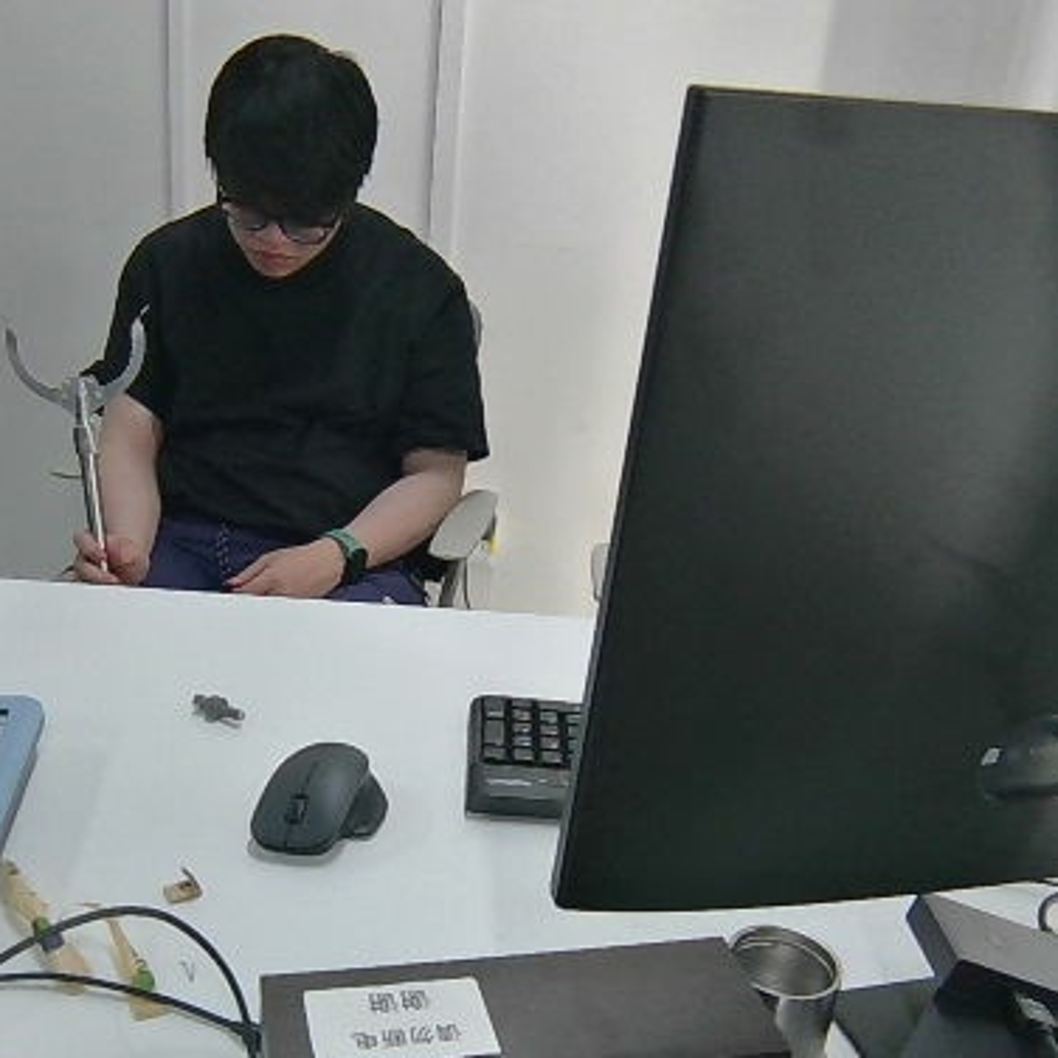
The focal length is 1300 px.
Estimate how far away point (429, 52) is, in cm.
203.0
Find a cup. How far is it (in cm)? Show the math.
Position in the image: (792, 969)
Endpoints: (769, 926), (826, 1036)
Apparent span = √((826 - 769)² + (1036 - 926)²) = 124 px
Real span ≈ 6.2 cm
Distance from the camera = focal length · real span / apparent span = 1300 · 6.2 / 124 = 65.0 cm
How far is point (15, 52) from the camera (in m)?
2.04
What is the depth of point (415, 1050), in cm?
55.3
